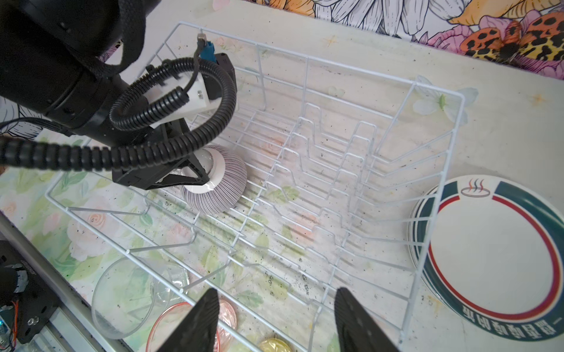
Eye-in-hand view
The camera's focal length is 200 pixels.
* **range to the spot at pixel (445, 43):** 405 millimetres
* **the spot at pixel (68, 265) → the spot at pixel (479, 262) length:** 650 millimetres
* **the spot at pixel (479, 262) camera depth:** 257 millimetres
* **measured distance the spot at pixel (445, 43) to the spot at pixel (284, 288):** 545 millimetres
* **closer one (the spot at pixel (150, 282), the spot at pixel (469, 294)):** the spot at pixel (469, 294)
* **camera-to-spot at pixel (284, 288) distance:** 296 millimetres
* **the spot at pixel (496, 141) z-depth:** 322 millimetres
